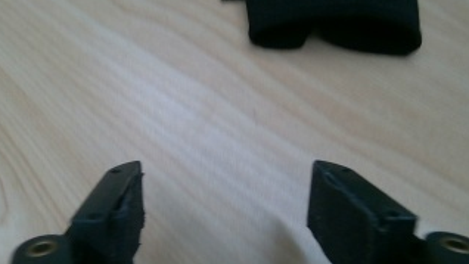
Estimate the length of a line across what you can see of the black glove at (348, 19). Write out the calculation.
Physical span ≈ 8.2 cm
Edge pixels: (248, 19), (419, 19)
Span in pixels = 419 − 248 = 171 px
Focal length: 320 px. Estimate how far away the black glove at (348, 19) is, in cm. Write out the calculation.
Distance from the camera = focal length × physical span / span in pixels = 320 × 8.2 / 171 = 15.3 cm
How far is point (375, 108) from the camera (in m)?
0.146
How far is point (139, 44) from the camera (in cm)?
16.4
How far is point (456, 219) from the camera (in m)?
0.121
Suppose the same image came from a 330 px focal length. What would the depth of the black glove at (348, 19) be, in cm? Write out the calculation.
Distance from the camera = focal length × physical span / span in pixels = 330 × 8.2 / 171 = 15.8 cm
